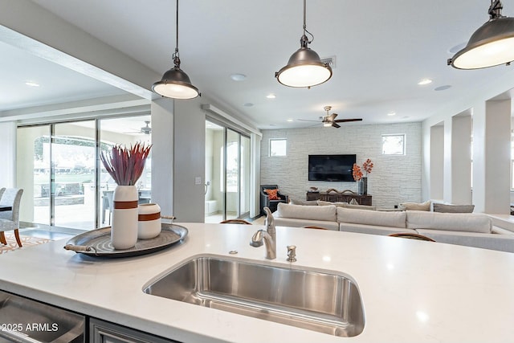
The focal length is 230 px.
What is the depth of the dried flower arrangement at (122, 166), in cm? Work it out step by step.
Edges: (99, 155), (149, 155)
Real span ≈ 25.0 cm
Span in pixels = 149 − 99 = 50 px
Distance from the camera = focal length × real span ÷ span in pixels = 230 × 25.0 ÷ 50 = 115.0 cm
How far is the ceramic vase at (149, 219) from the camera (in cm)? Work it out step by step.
Edges: (149, 203), (149, 239)
Real span ≈ 20.9 cm
Span in pixels = 239 − 203 = 36 px
Distance from the camera = focal length × real span ÷ span in pixels = 230 × 20.9 ÷ 36 = 133.5 cm
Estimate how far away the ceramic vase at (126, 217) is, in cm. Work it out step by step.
Edges: (125, 185), (124, 249)
Real span ≈ 32.3 cm
Span in pixels = √((125 − 124)² + (249 − 185)²) = 64 px
Distance from the camera = focal length × real span ÷ span in pixels = 230 × 32.3 ÷ 64 = 116.1 cm
